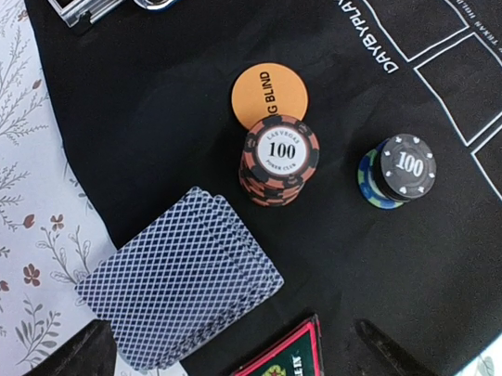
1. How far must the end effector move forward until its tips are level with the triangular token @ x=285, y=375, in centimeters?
3.5
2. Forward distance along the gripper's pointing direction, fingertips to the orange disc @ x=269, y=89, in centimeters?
13.9
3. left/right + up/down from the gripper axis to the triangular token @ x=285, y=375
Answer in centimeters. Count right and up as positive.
(+3.4, -9.1)
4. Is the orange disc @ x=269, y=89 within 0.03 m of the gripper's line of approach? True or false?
false
